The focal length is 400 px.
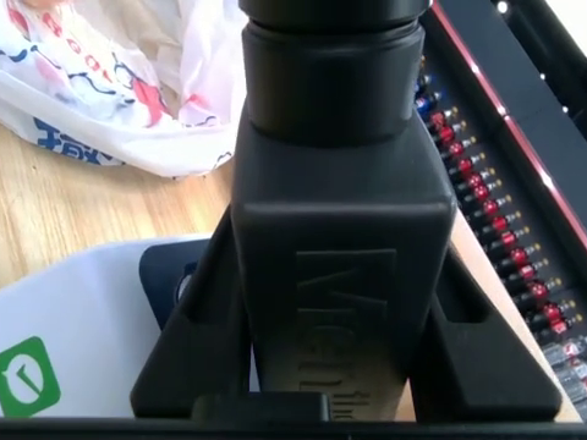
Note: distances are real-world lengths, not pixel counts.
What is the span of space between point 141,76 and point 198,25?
66mm

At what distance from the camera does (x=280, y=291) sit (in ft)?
0.221

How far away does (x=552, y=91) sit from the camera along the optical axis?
89.91 inches

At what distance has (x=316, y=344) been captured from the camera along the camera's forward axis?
7.7 centimetres

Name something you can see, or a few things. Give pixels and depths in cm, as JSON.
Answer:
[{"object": "scanner", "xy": [332, 183], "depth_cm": 6.0}, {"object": "bag", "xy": [87, 86], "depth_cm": 15.9}, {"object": "cradle", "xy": [38, 355], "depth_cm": 9.9}]

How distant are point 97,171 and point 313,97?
0.582ft

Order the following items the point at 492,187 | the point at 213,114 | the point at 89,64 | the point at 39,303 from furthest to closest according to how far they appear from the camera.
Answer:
the point at 492,187 → the point at 213,114 → the point at 89,64 → the point at 39,303

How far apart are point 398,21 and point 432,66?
2.525 metres

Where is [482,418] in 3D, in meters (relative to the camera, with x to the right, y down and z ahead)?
(0.030, 0.031, 0.062)

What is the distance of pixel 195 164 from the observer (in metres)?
0.237

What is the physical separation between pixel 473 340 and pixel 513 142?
7.640ft

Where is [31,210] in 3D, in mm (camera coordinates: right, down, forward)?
(-104, -4, 156)

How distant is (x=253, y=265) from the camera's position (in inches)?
2.51

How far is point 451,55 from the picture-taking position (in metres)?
2.266

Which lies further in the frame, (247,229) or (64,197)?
(64,197)

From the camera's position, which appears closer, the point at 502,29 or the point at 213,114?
the point at 213,114

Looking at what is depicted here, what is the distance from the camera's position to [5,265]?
13.6 centimetres

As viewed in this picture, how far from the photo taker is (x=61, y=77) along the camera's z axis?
0.152m
